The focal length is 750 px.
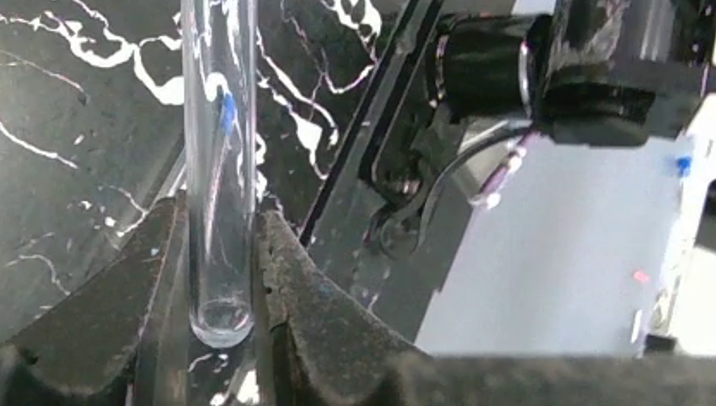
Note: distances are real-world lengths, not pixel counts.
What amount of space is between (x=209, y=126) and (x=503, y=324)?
474 mm

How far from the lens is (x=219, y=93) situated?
0.398 ft

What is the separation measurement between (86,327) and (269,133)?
10.96 inches

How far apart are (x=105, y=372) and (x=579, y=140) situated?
36.7 centimetres

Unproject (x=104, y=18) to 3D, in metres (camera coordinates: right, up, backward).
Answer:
(-0.099, 0.072, -0.276)

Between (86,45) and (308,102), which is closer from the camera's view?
(86,45)

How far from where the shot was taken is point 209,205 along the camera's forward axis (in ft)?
0.418

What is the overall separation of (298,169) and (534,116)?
0.130m

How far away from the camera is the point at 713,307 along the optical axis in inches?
83.86

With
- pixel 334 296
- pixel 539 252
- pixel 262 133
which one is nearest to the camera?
pixel 334 296

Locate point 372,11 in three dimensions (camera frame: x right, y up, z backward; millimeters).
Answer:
(7, 107, -413)

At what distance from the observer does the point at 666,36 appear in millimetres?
365

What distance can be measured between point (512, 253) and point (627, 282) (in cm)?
24.6

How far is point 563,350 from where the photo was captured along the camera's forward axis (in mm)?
660

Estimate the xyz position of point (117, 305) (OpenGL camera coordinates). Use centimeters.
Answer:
(-3.0, -1.3, -9.0)

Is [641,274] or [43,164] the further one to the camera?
[641,274]

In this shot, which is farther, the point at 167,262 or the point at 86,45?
the point at 86,45

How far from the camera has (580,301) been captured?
67.8cm

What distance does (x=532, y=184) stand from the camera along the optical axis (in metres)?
0.587

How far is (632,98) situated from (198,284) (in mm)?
295

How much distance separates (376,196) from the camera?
433 millimetres

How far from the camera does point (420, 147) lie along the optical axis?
444mm

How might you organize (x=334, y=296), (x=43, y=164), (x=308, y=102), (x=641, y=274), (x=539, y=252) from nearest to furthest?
(x=334, y=296), (x=43, y=164), (x=308, y=102), (x=539, y=252), (x=641, y=274)
